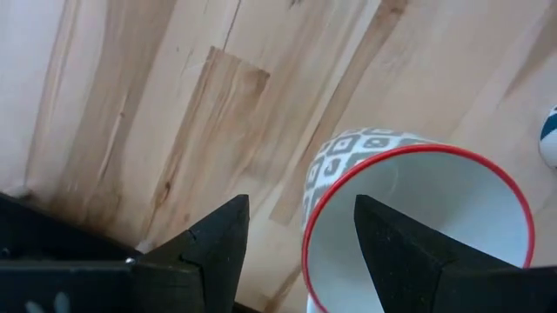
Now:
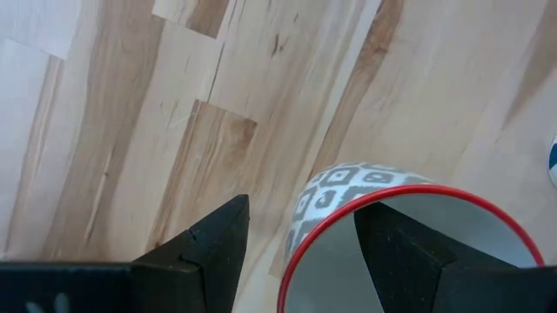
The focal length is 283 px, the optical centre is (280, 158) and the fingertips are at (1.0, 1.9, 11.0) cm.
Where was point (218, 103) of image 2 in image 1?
[234, 51]
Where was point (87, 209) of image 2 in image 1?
[102, 147]
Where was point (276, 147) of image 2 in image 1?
[286, 99]
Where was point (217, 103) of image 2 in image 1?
[232, 51]
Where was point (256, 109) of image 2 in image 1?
[270, 61]
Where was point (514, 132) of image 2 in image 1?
[513, 102]
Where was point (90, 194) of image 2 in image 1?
[106, 132]
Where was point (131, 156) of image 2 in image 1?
[146, 98]
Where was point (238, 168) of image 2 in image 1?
[249, 117]
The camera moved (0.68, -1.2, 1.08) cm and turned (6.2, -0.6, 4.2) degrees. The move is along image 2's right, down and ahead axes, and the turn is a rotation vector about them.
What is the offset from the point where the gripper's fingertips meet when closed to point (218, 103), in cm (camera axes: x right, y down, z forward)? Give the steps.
In image 1: (234, 51)
Lens distortion: small
With the camera's turn undone = (234, 51) rotated by (-6.2, 0.6, -4.2) degrees = (232, 88)
Disparity in y = 88 - 103 = -15 px
Pixels from centre = 88 - 158 = -70 px
Depth = (focal length * move down - pixels from centre * move ahead) / disparity = (283 * (-1.2) - (-70) * 1.08) / (-15) = (-339.6 - (-75.6)) / (-15) = -264 / (-15) = 17.6 cm
Right of the camera = (x - centre x) * depth / focal length = (218 - 280) * 17.6 / 283 = -3.9 cm
Down from the camera = (y - centre y) * depth / focal length = (103 - 158) * 17.6 / 283 = -3.4 cm
Offset = (right, down, depth) - fingertips = (-3.9, -3.4, 17.6) - (1.0, 1.9, 11.0) = (-4.9, -5.3, 6.6) cm
Would the fingertips close on that exact spot? no
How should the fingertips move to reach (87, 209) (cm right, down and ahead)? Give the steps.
In image 1: (102, 147)
Lens distortion: small
With the camera's turn undone = (102, 147) rotated by (-6.2, 0.6, -4.2) degrees = (106, 191)
Disparity in x = 106 - 87 = 19 px
Pixels from centre = 106 - 280 = -174 px
Depth = (focal length * move right - pixels from centre * move ahead) / disparity = (283 * 0.68 - (-174) * 1.08) / 19 = (192.44 - (-187.92)) / 19 = 380.36 / 19 = 20.0 cm
Right of the camera ~ -13.8 cm
Down from the camera ~ 3.7 cm
Offset = (right, down, depth) - fingertips = (-13.8, 3.7, 20.0) - (1.0, 1.9, 11.0) = (-14.8, 1.8, 9.0) cm
Would the fingertips close on that exact spot? no
